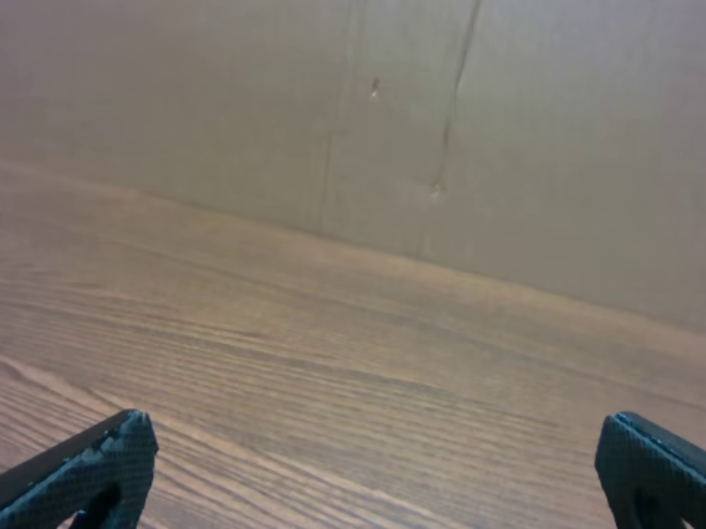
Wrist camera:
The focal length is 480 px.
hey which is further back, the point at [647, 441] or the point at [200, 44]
The point at [200, 44].
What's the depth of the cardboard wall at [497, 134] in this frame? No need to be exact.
57 centimeters.
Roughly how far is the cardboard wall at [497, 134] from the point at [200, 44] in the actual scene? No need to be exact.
41 centimeters.
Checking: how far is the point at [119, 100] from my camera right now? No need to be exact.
71 centimeters.
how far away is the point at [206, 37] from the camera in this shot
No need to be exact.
64 centimeters.
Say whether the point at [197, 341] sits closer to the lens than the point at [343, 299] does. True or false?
True.
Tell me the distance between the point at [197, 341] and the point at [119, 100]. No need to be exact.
47 centimeters.
